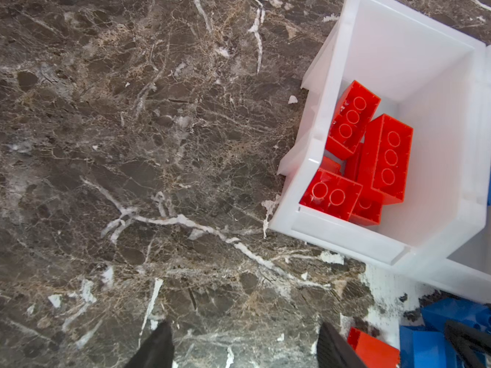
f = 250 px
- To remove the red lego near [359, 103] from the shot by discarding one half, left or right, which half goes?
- Right
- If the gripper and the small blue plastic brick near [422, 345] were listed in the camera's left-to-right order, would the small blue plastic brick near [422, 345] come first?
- No
